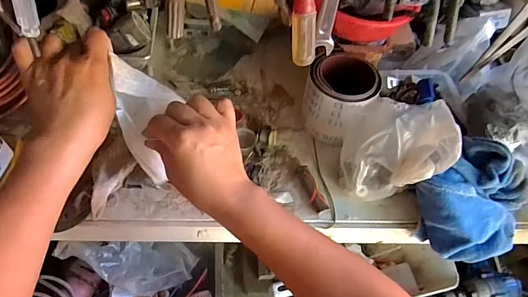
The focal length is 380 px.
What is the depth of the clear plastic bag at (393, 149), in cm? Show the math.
Edges: (340, 150), (462, 150)
Real span ≈ 16.5 cm
Apparent span = 462 - 340 = 122 px
Distance from the camera = focal length * real span / apparent span = 380 * 16.5 / 122 = 51.4 cm
